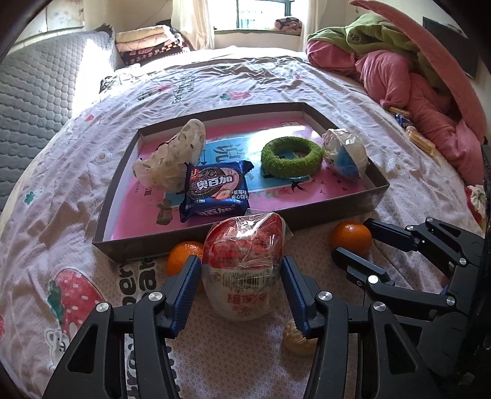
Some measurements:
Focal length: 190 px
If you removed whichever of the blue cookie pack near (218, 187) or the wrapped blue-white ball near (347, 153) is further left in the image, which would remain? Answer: The wrapped blue-white ball.
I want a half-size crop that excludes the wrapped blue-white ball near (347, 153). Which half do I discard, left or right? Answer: Right.
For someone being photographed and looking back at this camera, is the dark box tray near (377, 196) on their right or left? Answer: Left.
